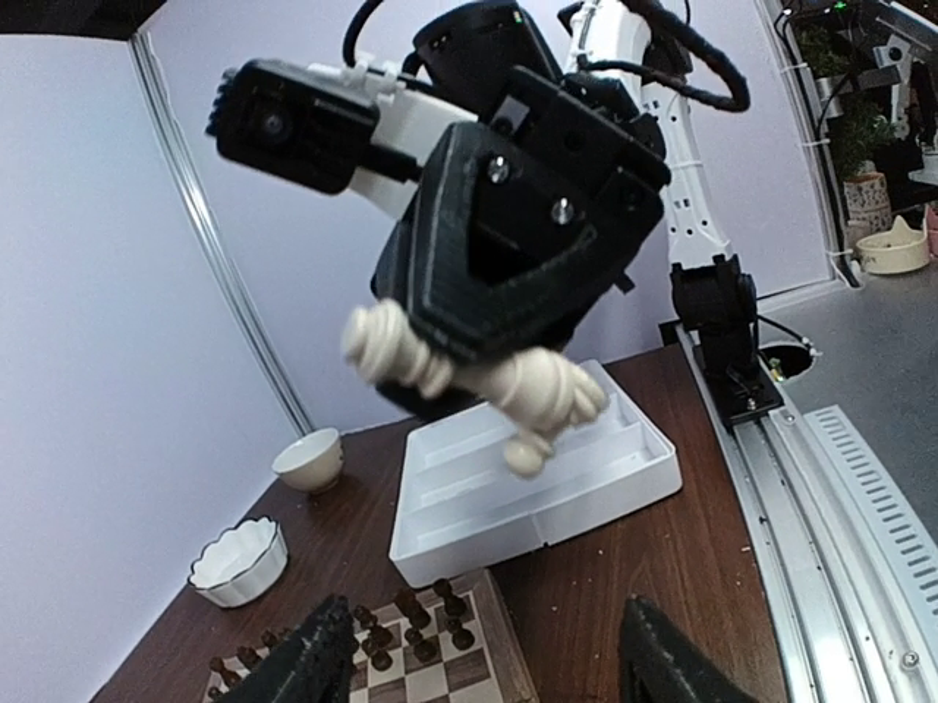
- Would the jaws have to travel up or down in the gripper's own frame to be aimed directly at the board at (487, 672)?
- In the gripper's own frame, pointing straight at the board at (487, 672) requires the gripper to move down.
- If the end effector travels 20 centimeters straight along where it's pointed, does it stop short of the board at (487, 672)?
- no
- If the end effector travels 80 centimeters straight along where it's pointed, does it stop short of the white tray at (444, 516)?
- no
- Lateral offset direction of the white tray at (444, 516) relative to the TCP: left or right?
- It's left for the white tray at (444, 516).
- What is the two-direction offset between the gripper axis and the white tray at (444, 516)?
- It's 4.4 centimeters left and 25.9 centimeters down in the gripper's frame.
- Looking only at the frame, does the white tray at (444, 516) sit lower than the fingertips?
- No.
